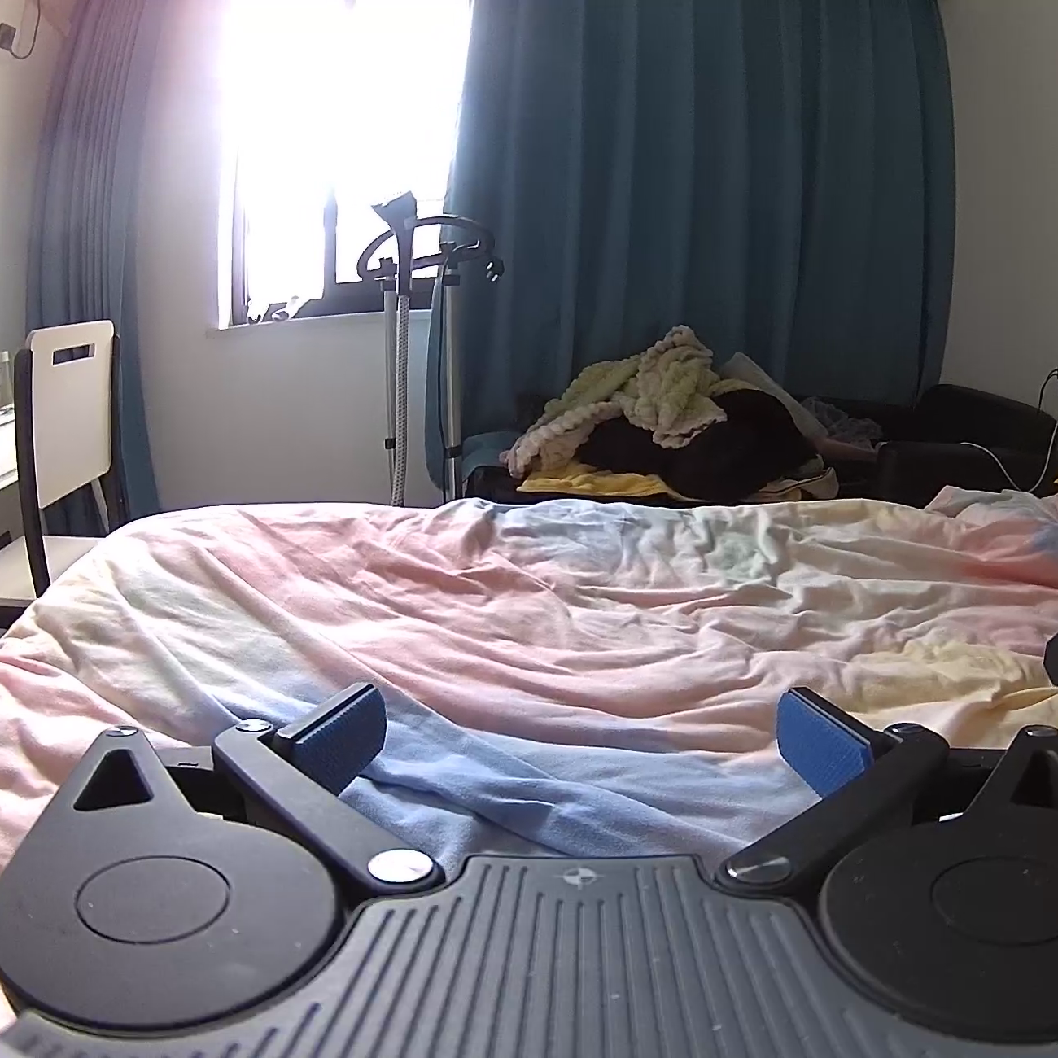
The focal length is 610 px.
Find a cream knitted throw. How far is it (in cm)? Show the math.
Position in the image: (662, 387)
Edges: (506, 464), (713, 370)
Apparent span = √((713 - 506)² + (464 - 370)²) = 227 px
Real span ≈ 55.4 cm
Distance = focal length × real span / apparent span = 610 × 55.4 / 227 = 148.9 cm
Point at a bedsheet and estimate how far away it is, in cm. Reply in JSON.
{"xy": [580, 670], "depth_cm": 43.7}
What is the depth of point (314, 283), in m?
1.605
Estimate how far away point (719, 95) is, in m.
1.398
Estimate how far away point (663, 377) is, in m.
1.404
